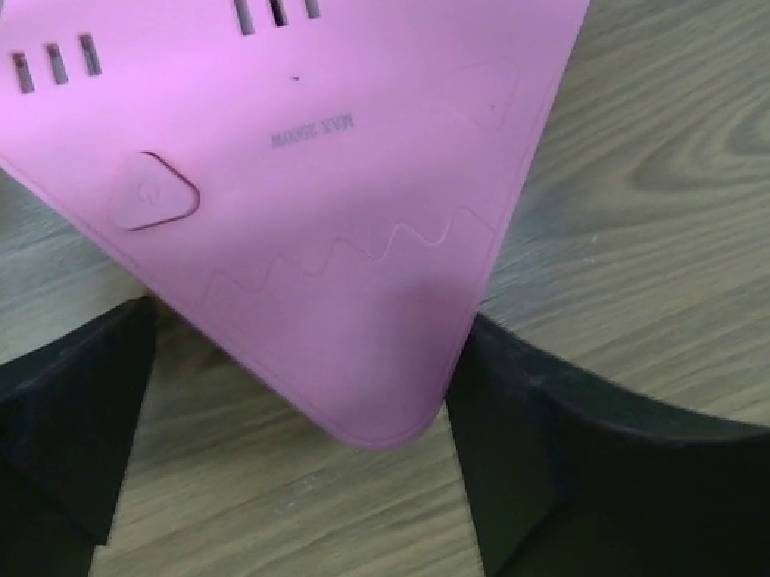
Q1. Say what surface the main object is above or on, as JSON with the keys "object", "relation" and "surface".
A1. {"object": "pink triangular object", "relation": "above or on", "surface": "wood-grain surface"}

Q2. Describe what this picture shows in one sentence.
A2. A pink, rounded triangular power strip with slots and a button is seen between two dark gripper fingers over a brownish-grey wood-grain surface.

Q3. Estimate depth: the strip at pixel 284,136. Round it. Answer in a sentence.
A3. The scene depth at the strip at pixel 284,136 is 11 cm.

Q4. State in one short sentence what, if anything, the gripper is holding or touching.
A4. The gripper's dark fingers appear to be around a pink triangular object, with the right one seeming to touch it.

